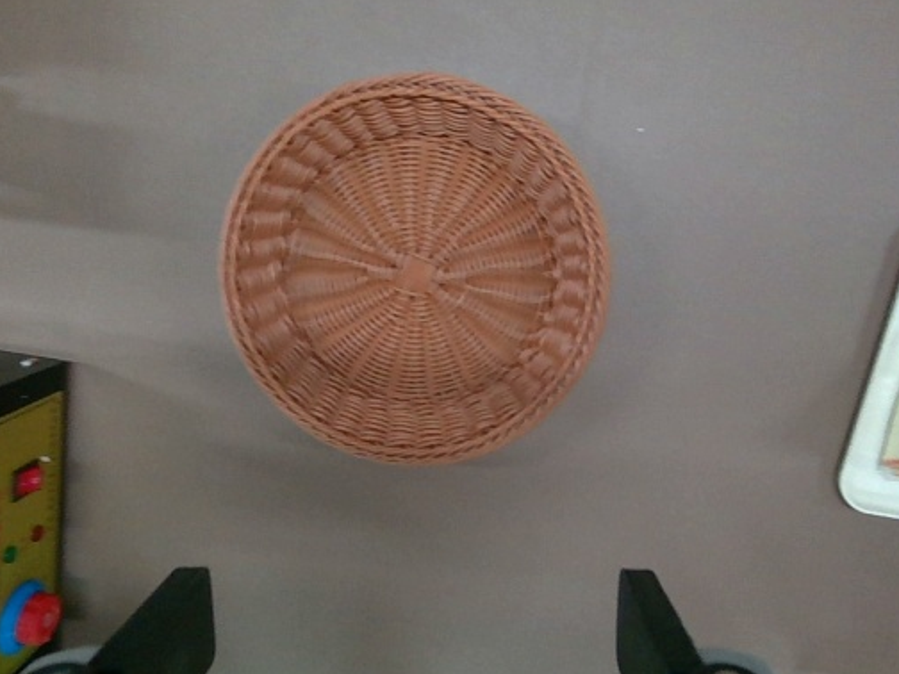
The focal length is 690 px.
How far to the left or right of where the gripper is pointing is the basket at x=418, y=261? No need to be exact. Left 3 cm.
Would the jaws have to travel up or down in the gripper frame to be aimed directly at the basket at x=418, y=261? Up.
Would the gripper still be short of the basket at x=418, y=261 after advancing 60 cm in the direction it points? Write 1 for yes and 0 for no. 0
